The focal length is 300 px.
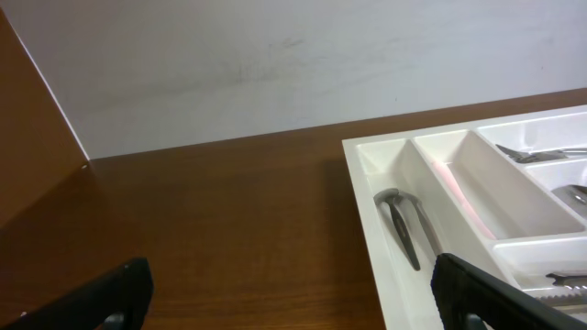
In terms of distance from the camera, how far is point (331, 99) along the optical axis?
601 mm

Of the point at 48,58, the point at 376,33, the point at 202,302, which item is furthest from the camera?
the point at 48,58

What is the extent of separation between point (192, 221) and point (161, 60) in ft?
1.144

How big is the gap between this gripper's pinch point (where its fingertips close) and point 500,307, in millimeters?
55

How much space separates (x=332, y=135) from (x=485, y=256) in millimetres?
371

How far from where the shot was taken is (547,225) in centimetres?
26.9

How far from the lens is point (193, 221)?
41.0 centimetres

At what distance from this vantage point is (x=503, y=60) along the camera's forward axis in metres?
0.550

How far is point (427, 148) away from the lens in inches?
16.30

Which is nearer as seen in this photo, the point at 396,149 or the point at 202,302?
the point at 202,302

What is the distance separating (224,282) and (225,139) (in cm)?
39.4

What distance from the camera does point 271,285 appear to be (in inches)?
11.68

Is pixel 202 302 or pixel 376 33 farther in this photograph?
pixel 376 33

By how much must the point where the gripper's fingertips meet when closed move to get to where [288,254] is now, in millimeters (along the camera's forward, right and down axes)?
(233, -6, 64)

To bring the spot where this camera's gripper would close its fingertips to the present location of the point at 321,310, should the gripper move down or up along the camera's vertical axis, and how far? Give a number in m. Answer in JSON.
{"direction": "down", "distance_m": 0.096}

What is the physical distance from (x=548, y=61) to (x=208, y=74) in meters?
0.643

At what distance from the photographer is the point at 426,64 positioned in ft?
1.839

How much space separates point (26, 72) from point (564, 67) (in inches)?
40.47

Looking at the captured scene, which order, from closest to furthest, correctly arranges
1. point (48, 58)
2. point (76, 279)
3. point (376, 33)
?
point (76, 279), point (376, 33), point (48, 58)

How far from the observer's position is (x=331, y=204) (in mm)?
391

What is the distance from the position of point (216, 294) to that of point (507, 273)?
0.253m

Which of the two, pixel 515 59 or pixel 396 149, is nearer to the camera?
pixel 396 149

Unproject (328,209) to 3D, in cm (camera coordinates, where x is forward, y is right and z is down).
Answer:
(38.2, 4.4, 5.6)

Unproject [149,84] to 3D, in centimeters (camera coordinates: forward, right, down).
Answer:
(60.1, -29.3, -16.4)

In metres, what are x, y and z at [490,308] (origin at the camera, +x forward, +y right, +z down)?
(0.069, 0.046, 0.033)

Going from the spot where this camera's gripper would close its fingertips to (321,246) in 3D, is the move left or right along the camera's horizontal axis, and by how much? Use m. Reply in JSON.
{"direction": "right", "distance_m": 0.031}

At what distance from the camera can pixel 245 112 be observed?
2.036 feet
